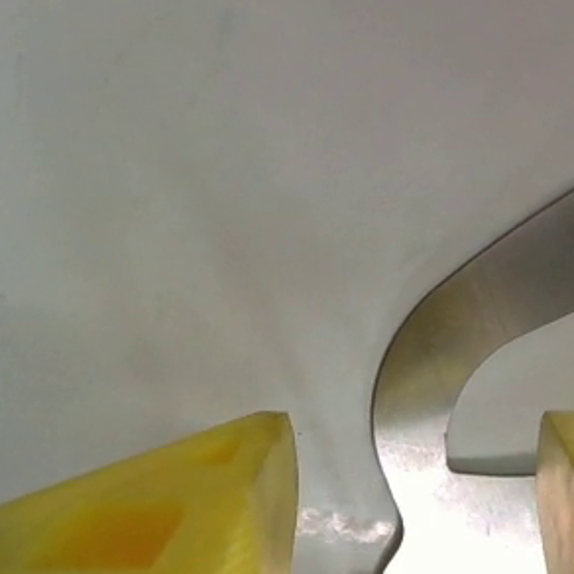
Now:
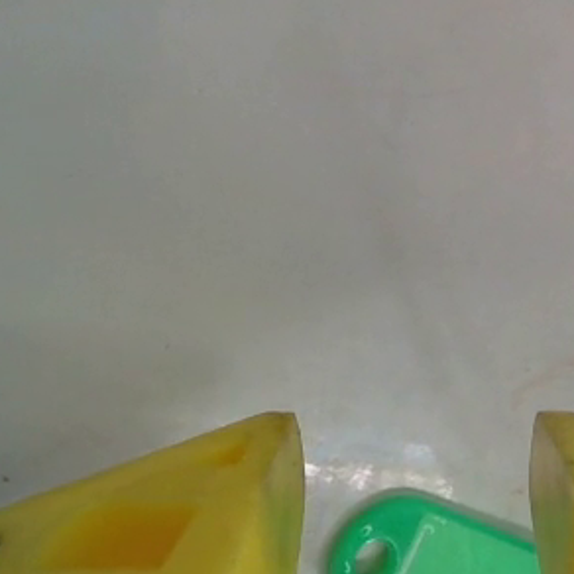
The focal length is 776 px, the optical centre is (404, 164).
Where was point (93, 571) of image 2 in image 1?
on the gripper
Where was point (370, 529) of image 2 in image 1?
out of view
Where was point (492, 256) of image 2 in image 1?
out of view
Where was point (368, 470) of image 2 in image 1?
out of view
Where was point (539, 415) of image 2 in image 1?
on the gripper
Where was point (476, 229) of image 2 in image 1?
out of view
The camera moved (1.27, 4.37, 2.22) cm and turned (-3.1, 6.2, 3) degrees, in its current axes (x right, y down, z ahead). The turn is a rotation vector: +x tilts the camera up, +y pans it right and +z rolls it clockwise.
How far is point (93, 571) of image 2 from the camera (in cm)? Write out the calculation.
Match in image 1: it moves with the camera, so can't triangulate
Estimated depth ≈ 6.0 cm
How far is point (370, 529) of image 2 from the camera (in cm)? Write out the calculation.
Match in image 1: out of view, so can't triangulate
Estimated depth ≈ 11.6 cm
